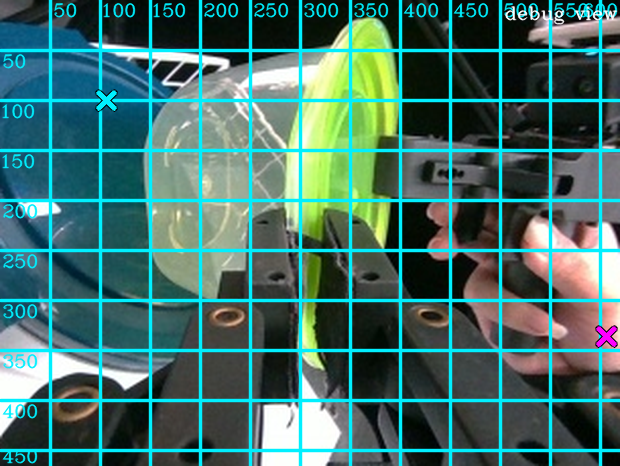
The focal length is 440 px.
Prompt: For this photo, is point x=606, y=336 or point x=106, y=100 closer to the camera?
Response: point x=106, y=100

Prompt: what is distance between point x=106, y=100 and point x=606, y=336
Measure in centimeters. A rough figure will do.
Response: 27

